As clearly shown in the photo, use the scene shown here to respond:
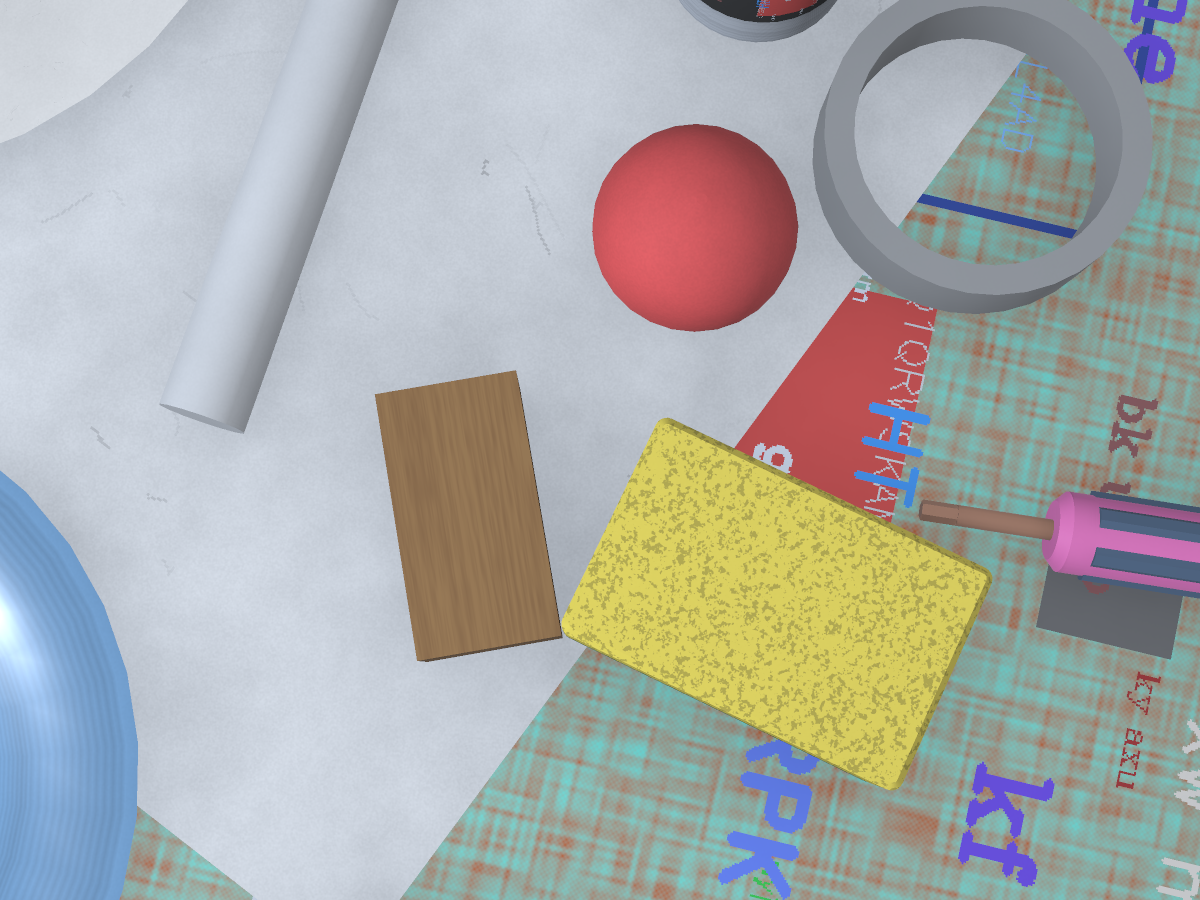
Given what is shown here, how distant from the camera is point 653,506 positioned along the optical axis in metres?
0.43

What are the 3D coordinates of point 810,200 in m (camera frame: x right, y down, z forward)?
(0.062, -0.074, 0.480)

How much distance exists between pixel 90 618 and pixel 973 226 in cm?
27.6

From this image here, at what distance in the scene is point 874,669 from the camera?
1.393 feet

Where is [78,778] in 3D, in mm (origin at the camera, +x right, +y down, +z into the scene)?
(-142, 89, 442)

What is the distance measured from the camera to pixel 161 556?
46.4 centimetres

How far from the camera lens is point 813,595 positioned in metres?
0.43

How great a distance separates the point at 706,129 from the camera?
1.430 ft

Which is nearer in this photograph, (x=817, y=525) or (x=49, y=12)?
(x=817, y=525)

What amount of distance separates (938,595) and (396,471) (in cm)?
14.8

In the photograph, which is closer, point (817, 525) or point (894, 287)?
point (817, 525)

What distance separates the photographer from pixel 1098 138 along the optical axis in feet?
1.57

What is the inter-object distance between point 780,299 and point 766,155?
5.1cm

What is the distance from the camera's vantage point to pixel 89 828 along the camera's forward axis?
17.30 inches

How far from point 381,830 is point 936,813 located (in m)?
0.16

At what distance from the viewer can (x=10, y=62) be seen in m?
0.47
